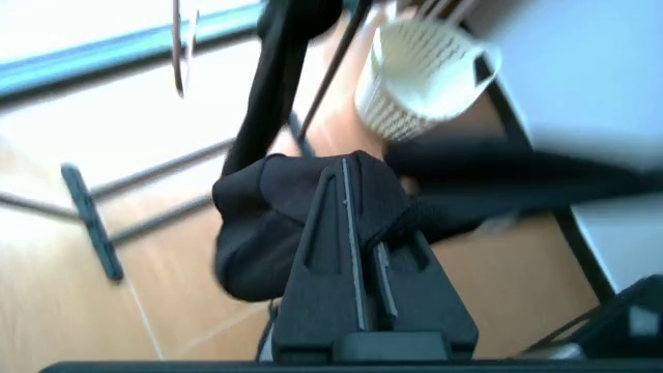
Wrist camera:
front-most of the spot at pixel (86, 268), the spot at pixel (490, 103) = the spot at pixel (86, 268)
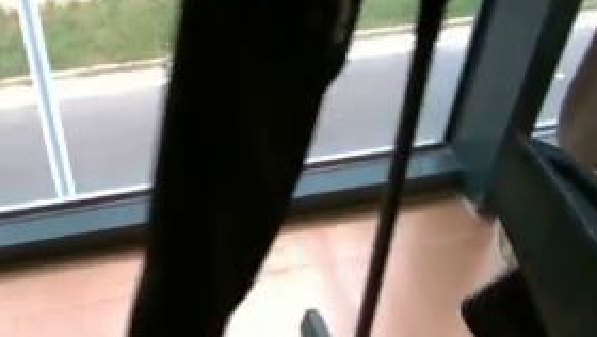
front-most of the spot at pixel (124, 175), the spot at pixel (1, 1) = the spot at pixel (1, 1)
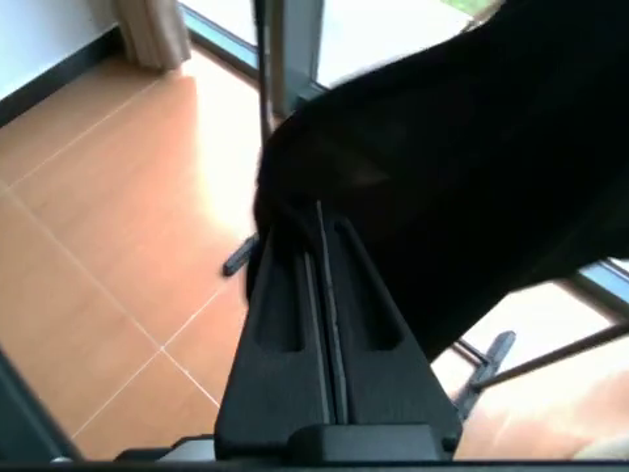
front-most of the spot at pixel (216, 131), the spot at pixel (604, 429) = the spot at pixel (604, 429)
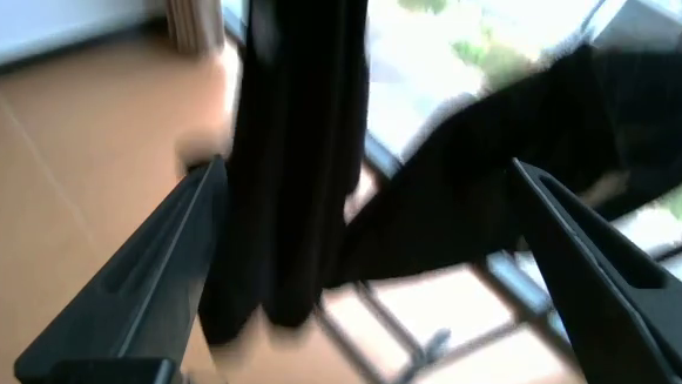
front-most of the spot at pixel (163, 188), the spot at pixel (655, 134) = the spot at pixel (655, 134)
